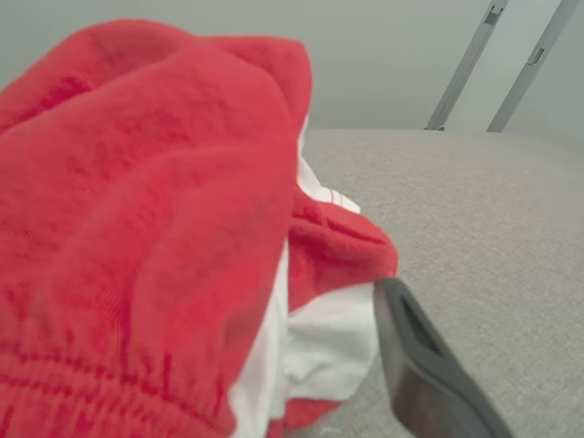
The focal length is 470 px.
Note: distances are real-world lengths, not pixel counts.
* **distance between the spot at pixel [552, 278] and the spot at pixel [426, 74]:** 76.9 centimetres
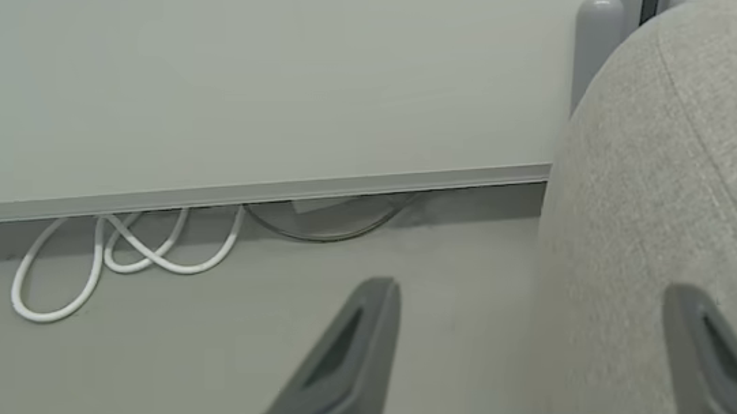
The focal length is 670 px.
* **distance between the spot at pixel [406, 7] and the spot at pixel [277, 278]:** 27.8 centimetres
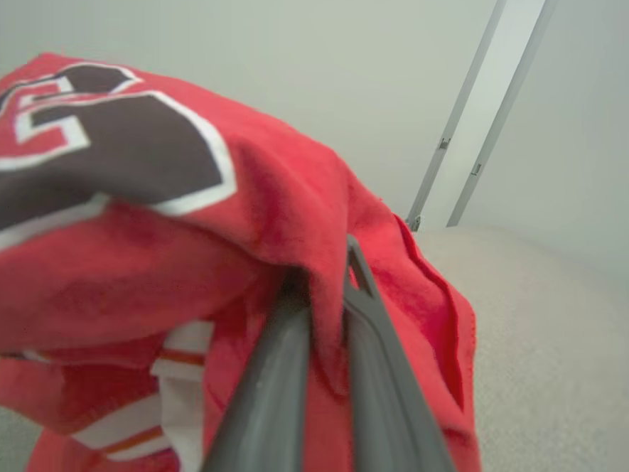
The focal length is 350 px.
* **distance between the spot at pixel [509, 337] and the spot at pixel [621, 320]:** 27.6 centimetres
